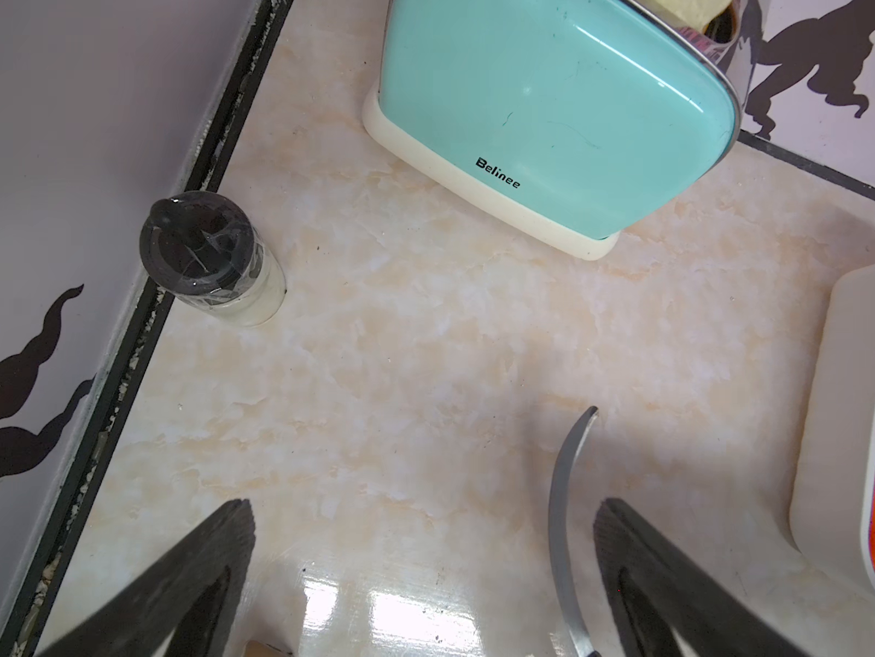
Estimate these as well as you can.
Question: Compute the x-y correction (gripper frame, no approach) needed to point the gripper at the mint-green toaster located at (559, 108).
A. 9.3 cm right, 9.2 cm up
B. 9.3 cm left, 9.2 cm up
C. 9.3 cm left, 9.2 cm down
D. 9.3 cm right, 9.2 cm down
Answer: A

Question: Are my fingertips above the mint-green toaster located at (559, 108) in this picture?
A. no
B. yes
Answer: A

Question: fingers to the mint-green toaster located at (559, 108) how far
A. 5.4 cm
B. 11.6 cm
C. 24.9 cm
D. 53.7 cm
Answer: C

